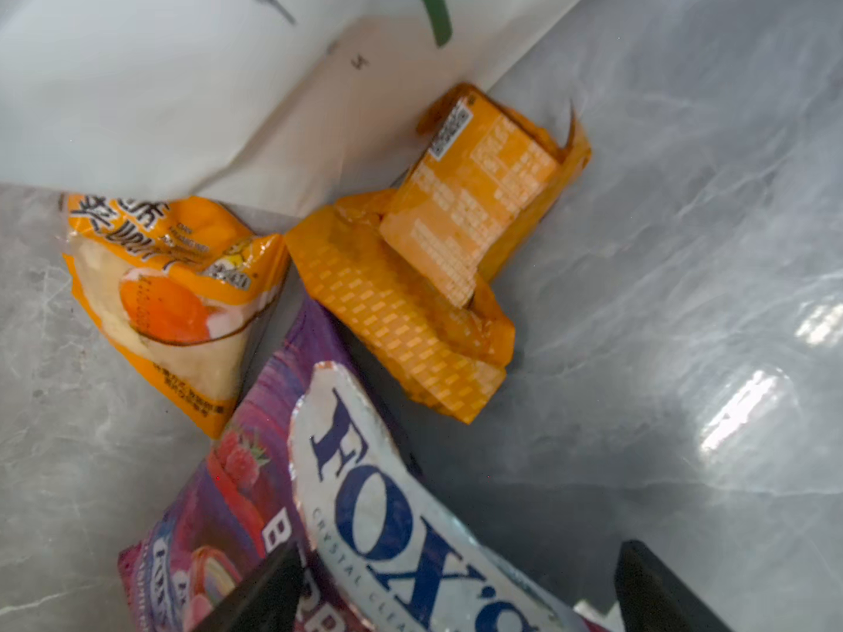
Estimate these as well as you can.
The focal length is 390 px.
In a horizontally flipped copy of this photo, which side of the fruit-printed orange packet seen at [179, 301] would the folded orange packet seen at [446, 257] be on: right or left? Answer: left
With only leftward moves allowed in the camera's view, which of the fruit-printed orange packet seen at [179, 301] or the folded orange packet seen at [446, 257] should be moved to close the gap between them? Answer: the folded orange packet
